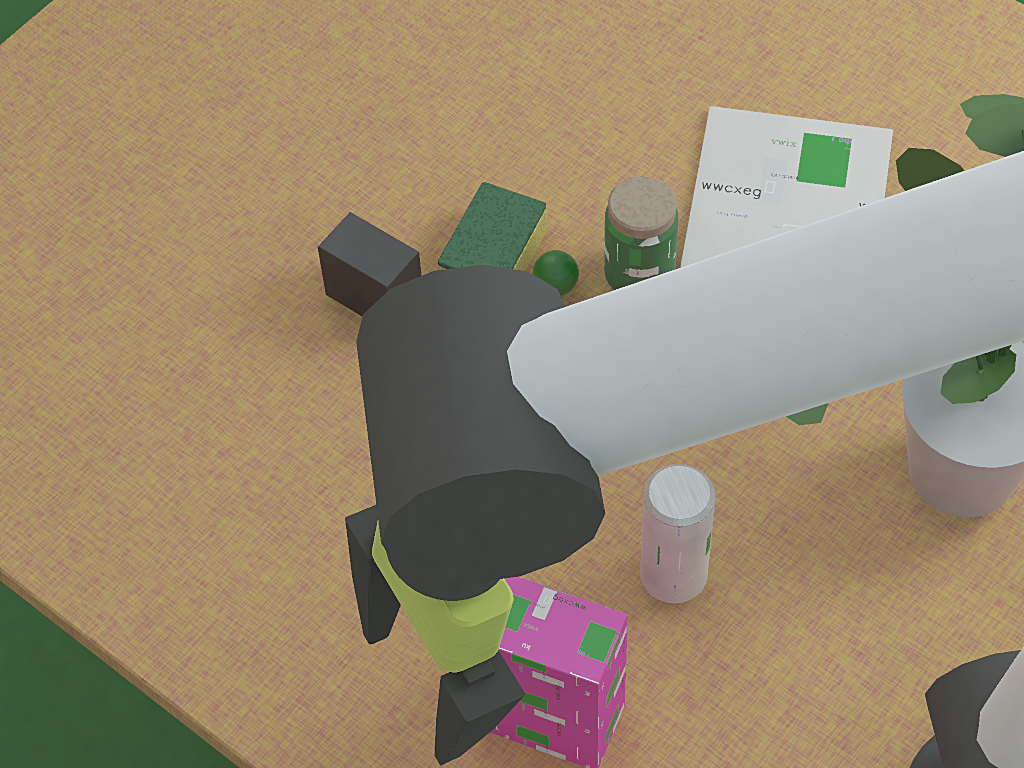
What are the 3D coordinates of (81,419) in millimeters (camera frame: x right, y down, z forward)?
(-358, 30, 1852)

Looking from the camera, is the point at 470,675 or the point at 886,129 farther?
the point at 886,129

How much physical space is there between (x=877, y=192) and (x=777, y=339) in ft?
3.188

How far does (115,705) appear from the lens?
2.379 meters

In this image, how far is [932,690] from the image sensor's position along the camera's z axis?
1.557 meters

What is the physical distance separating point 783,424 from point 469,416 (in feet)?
2.755

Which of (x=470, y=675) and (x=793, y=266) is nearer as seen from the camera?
(x=793, y=266)

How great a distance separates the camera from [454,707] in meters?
1.201

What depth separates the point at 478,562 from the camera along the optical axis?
1080 millimetres

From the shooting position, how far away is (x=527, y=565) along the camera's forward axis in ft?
3.576

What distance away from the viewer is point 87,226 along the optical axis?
1959 millimetres

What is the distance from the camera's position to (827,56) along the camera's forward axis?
203.9 centimetres

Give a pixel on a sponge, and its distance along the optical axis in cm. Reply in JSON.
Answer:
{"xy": [496, 231], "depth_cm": 189.3}

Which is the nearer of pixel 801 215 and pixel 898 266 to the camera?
pixel 898 266

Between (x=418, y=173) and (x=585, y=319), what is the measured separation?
96.0 cm

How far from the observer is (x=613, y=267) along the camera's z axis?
6.145 feet

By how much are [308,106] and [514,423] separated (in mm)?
1053

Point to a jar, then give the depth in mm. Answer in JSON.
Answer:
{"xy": [640, 231], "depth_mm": 1816}

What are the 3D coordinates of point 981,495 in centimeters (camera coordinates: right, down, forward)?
(36.5, 8.7, 173.1)
